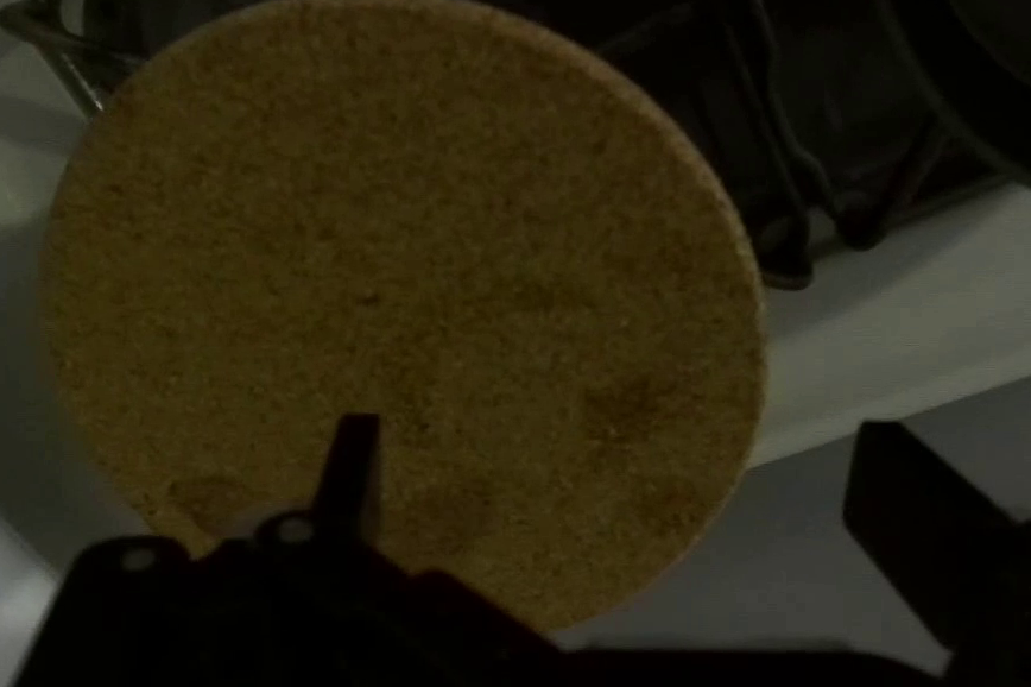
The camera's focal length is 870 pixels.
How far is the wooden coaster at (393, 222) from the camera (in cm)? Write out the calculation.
Actual span ≈ 17.4 cm
Edge pixels: (54, 213), (764, 373)
Span in the image = √((764 − 54)² + (373 − 213)²) = 728 px
Depth = focal length × actual span ÷ span in the image = 870 × 17.4 ÷ 728 = 20.8 cm
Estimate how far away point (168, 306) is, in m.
0.222
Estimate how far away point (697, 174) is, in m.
0.182
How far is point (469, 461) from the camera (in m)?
0.234
